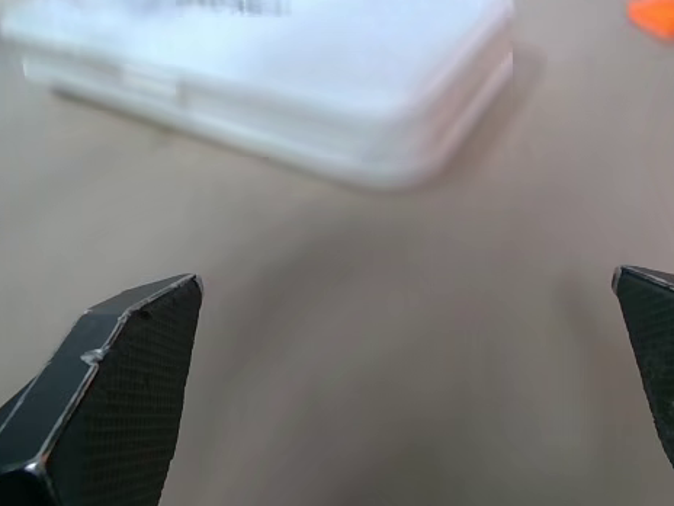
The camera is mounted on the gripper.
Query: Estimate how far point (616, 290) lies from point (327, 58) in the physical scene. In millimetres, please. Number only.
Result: 99
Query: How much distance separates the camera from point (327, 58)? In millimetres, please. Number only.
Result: 158
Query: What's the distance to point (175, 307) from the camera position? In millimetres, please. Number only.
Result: 91
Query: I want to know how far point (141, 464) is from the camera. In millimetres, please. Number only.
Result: 75
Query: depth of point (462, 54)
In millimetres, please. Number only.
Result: 154
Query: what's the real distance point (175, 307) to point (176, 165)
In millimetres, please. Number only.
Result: 111
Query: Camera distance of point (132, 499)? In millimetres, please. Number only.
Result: 72
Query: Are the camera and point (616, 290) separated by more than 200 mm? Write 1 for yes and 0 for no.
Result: 0
